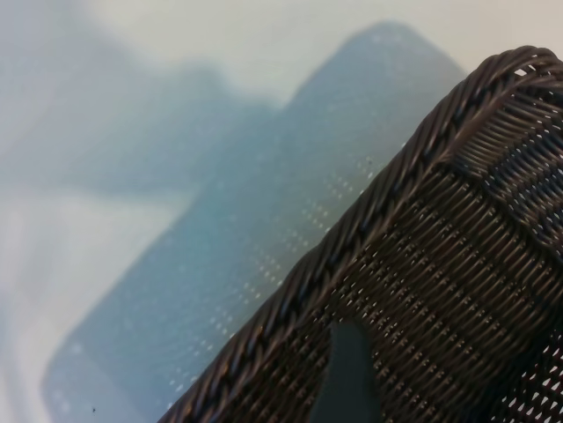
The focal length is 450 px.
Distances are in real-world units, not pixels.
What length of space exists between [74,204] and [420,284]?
191 millimetres

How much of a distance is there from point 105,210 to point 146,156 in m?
0.035

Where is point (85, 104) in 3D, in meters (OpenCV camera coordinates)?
(-0.104, -0.049, 0.235)

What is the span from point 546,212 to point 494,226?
0.103ft

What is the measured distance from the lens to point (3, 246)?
22.7 centimetres

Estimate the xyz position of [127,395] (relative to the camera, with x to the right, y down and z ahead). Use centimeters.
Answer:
(-8.2, 10.0, 23.5)

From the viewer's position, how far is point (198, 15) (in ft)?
0.805

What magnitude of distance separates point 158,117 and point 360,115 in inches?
4.32

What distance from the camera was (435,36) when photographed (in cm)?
26.3

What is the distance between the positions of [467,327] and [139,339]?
0.594 ft

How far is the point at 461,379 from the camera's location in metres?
0.261

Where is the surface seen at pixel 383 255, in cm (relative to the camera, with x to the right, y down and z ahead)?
(5.4, 3.1, 25.4)

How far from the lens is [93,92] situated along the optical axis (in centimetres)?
23.6

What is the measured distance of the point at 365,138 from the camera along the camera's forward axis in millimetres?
255

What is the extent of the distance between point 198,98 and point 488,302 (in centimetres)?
20.0

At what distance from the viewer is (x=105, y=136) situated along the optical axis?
23.6 centimetres

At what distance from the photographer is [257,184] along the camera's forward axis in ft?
0.804

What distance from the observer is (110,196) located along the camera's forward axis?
0.235 m
